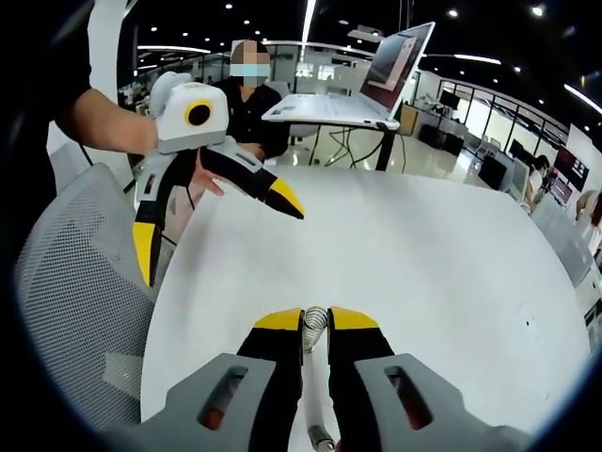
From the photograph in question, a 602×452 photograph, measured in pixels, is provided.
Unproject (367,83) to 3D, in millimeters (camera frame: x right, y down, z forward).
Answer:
(181, -430, 484)

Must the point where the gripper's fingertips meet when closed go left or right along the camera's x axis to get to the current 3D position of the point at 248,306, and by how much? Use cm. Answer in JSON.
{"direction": "left", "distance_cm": 7.1}

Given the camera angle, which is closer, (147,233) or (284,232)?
(147,233)

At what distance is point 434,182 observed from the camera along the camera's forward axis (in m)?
0.515

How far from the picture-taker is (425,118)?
142.00 inches

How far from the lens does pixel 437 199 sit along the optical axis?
437 mm

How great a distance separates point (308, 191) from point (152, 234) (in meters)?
0.310

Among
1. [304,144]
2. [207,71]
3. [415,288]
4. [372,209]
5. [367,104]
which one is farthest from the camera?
[207,71]

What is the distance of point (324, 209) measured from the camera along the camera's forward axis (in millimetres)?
354

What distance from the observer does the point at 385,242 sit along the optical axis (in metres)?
0.303

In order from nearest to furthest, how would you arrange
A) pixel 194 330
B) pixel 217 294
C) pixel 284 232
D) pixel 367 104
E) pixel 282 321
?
pixel 282 321 < pixel 194 330 < pixel 217 294 < pixel 284 232 < pixel 367 104

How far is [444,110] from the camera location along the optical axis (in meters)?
3.389

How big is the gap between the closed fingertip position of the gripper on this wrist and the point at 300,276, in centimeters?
11.8

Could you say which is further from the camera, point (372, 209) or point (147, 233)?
point (372, 209)

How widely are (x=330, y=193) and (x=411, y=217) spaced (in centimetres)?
17.3

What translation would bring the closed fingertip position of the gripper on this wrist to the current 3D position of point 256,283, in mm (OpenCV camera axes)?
(-67, 11, 102)

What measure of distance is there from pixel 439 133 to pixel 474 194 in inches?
172.20

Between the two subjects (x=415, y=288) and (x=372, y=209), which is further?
(x=372, y=209)

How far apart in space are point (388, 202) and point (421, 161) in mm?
3213

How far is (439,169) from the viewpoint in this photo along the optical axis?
9.012ft

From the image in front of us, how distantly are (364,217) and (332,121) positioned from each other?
187mm

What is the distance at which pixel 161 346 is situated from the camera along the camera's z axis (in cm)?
14.2

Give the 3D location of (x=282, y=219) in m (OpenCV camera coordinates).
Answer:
(-0.042, -0.006, 0.322)

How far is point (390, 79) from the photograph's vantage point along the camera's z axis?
12.89 inches

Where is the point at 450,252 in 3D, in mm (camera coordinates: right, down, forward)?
(258, 54, 294)

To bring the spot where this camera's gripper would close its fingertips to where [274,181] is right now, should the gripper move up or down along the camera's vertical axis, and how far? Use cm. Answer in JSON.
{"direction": "up", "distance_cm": 10.6}

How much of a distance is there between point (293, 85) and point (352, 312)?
197.83 inches
